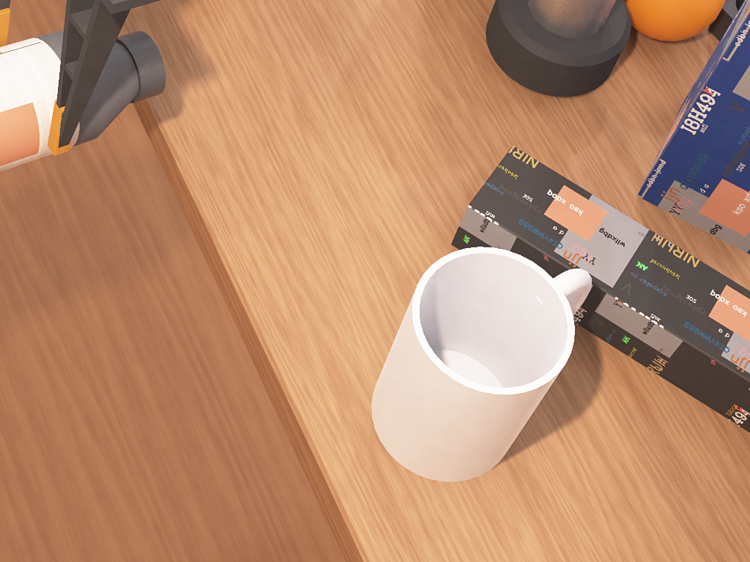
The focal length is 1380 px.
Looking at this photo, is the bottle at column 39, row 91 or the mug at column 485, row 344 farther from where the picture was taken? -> the mug
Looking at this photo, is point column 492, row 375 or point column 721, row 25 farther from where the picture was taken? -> point column 721, row 25
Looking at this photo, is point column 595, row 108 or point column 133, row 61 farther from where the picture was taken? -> point column 595, row 108
